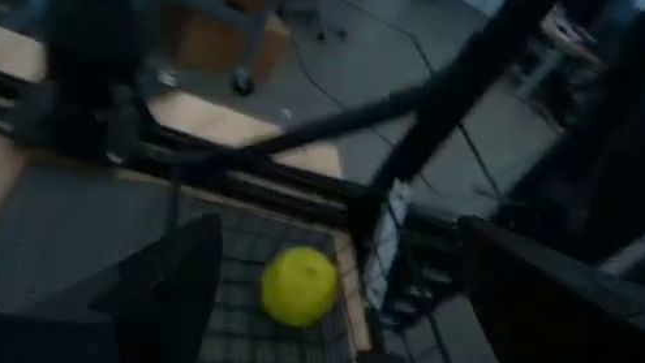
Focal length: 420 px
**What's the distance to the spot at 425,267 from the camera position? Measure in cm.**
Approximately 62.2 centimetres.

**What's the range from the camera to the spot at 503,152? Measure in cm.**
Approximately 331.0 centimetres.

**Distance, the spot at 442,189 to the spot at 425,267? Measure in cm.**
Approximately 204.7 centimetres.

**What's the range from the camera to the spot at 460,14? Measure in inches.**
Approximately 205.3 inches.

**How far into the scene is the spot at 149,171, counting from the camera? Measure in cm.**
Approximately 47.9 centimetres.

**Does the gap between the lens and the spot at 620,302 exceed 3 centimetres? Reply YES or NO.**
YES.

